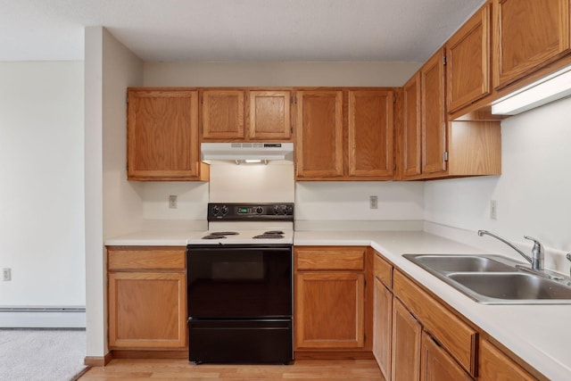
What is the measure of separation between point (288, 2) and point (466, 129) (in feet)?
4.31

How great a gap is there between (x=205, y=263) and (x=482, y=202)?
192 centimetres

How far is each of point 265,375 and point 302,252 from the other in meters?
0.87

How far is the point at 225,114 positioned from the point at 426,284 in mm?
1981

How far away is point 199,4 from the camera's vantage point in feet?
6.75

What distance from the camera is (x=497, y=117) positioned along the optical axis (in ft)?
5.84

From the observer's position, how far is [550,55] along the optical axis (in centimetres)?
108

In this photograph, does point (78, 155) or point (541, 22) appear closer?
point (541, 22)

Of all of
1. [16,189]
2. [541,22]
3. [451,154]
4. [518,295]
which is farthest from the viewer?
[16,189]

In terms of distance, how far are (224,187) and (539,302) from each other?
2.42 meters

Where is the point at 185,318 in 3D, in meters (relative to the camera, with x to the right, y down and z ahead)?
(-0.73, 0.93, 2.38)

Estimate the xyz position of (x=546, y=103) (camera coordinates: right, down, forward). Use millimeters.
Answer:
(1252, -415, 1561)

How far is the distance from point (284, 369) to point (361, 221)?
139 centimetres

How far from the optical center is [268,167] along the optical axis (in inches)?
118

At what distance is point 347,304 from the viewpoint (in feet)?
7.79

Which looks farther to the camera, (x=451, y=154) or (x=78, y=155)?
(x=78, y=155)

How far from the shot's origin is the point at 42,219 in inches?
117

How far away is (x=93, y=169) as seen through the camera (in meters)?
2.34

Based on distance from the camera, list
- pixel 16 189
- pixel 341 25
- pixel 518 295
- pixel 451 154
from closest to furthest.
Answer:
1. pixel 518 295
2. pixel 451 154
3. pixel 341 25
4. pixel 16 189

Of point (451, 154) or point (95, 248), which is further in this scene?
point (95, 248)

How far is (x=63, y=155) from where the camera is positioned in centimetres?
296

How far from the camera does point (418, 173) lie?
7.48ft

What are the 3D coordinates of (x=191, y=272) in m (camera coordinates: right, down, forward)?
(-0.68, 0.60, 2.37)
